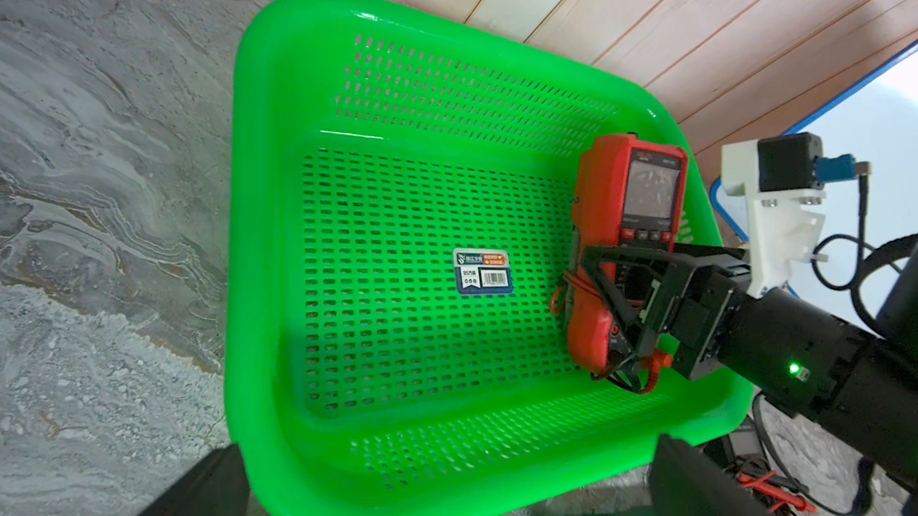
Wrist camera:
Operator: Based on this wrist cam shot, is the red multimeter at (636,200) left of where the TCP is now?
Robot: no
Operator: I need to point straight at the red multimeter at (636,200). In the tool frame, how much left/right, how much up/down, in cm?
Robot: 13.8 cm right, 4.8 cm down
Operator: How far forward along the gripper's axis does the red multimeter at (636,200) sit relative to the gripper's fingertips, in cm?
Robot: 22.6 cm
